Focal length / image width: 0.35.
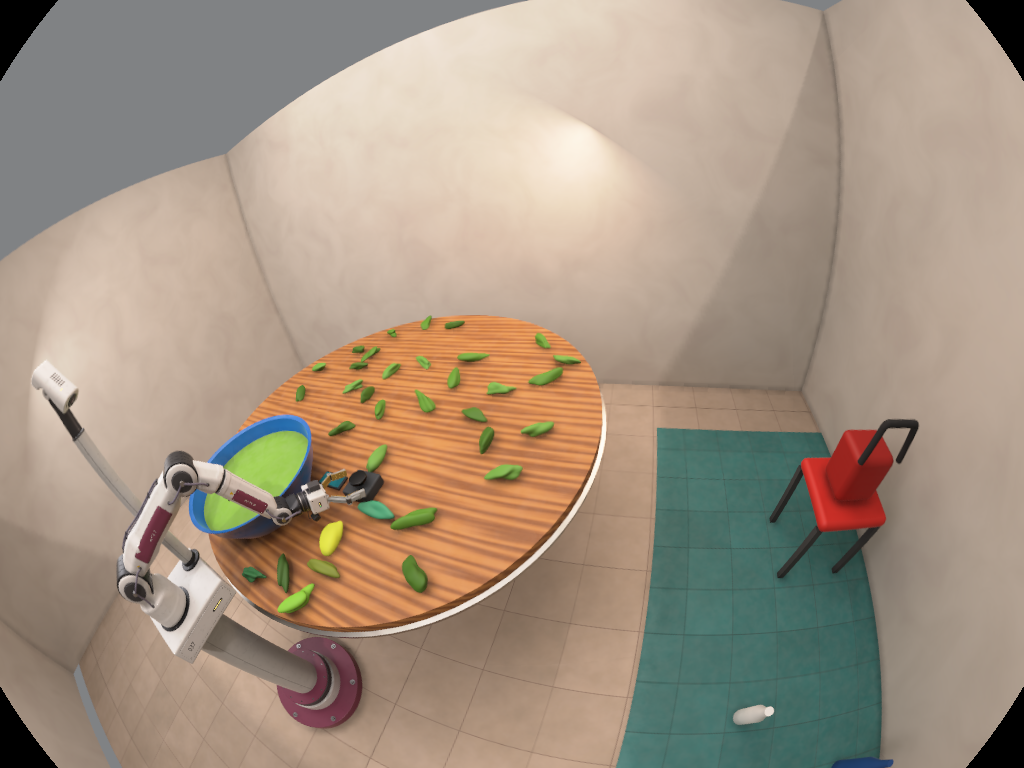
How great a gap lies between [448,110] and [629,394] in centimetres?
226.1

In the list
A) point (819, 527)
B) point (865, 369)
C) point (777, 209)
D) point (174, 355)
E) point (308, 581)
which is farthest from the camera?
point (174, 355)

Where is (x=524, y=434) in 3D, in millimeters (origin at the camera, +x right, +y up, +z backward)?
(44, -176, -1240)

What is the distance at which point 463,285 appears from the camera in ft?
8.110

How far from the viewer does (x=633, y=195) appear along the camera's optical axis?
1.779m

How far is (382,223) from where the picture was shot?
233.3 cm

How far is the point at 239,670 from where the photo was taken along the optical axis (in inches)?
41.81

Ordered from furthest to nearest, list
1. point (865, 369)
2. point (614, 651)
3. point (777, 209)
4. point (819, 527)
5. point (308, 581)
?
point (777, 209), point (865, 369), point (614, 651), point (819, 527), point (308, 581)

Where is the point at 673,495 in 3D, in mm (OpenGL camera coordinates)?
(856, -591, -1707)

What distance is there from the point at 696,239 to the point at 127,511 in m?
4.671

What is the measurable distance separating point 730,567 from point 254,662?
1.997 m

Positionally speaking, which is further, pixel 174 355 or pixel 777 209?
pixel 174 355

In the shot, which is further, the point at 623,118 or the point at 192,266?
the point at 192,266

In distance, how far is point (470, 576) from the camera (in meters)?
0.827

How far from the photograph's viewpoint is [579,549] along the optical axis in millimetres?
1579

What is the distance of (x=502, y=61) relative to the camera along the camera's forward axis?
146.8cm

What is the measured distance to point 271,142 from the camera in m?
2.071

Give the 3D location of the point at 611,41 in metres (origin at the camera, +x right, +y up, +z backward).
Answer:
(0.536, 1.844, -1.247)

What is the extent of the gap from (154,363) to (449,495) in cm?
297.9

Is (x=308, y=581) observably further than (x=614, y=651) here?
No

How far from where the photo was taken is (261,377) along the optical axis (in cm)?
308.7

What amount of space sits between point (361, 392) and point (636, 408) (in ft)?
5.662

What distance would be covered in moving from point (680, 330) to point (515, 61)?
1.978 metres
